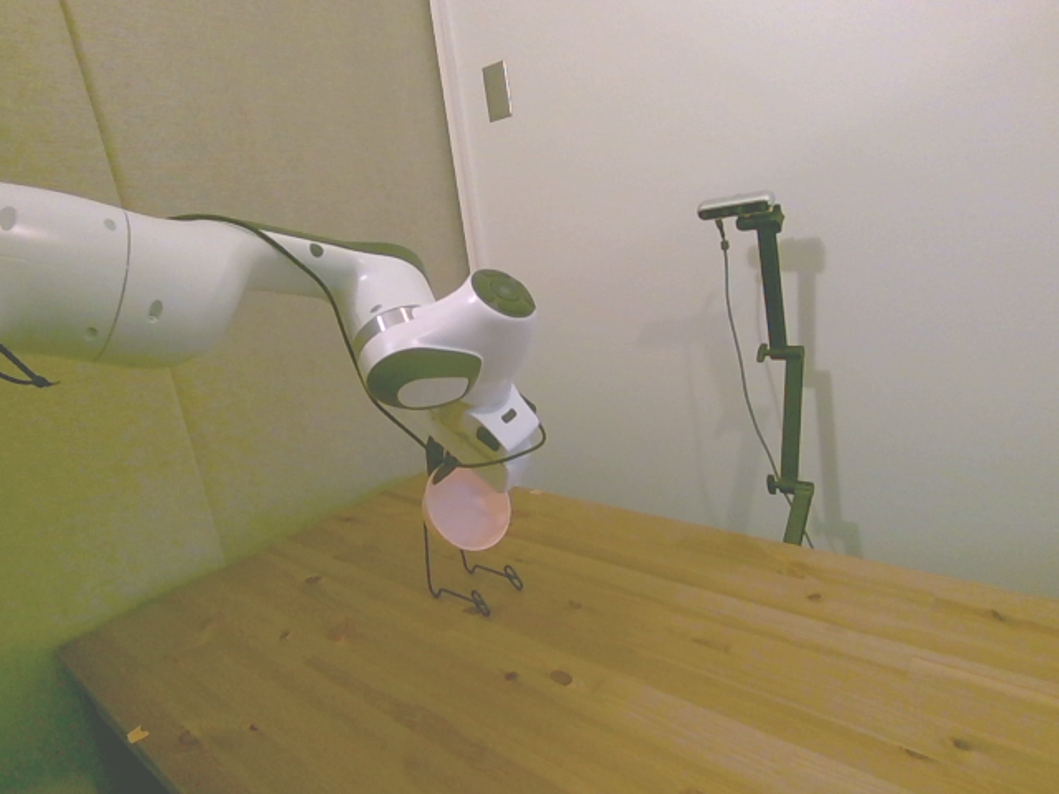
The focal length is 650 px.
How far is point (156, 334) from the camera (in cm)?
44.1
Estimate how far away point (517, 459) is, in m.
0.735
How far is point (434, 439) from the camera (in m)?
0.815
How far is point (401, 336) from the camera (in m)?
0.592
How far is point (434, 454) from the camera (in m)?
0.833
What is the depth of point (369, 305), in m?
0.617
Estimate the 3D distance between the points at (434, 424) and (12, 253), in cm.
46.2
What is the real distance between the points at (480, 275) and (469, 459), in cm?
24.6
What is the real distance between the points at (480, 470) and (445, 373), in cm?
20.3
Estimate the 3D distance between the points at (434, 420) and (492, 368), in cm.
16.4
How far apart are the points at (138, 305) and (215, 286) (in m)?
0.055
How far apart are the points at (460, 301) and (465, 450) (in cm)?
22.6
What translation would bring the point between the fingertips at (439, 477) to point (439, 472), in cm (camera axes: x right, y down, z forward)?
0.4, -1.0, -3.0
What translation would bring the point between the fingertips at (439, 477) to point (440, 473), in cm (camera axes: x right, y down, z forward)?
0.6, -0.8, -3.0
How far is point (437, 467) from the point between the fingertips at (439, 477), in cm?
3.6
